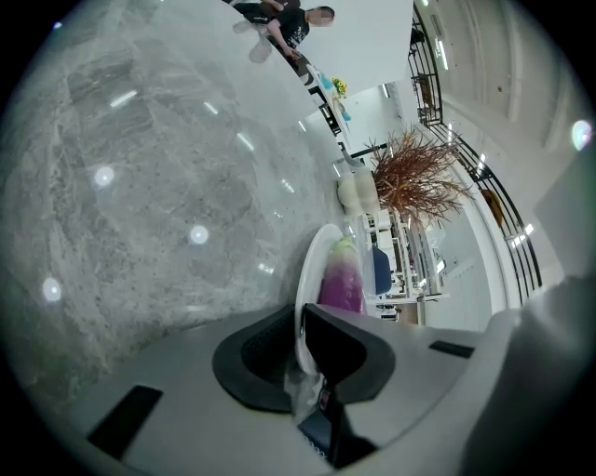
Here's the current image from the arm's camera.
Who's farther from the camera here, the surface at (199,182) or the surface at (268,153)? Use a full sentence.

Seen from the camera, of the surface at (199,182) and the surface at (268,153) the further one is the surface at (268,153).

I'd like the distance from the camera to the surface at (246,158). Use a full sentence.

Relative to the camera, the surface at (246,158) sits at a depth of 10.2 cm.

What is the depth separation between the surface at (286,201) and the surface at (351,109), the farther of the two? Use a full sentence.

Behind the surface at (286,201), at a greater camera distance, sits the surface at (351,109), by 352.1 cm.

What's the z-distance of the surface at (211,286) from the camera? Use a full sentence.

The surface at (211,286) lies at roughly 6.8 cm from the camera.

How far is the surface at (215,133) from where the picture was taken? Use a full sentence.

The surface at (215,133) is at a depth of 7.9 cm.

